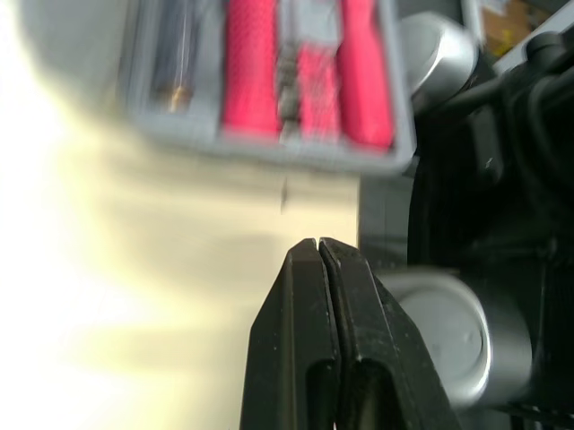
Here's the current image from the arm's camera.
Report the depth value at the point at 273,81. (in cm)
14.5 cm
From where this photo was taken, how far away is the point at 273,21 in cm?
15.3 cm
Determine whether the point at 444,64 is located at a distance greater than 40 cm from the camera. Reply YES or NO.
NO
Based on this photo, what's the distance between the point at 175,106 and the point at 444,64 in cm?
24.2 cm
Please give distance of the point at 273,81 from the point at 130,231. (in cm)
8.2 cm
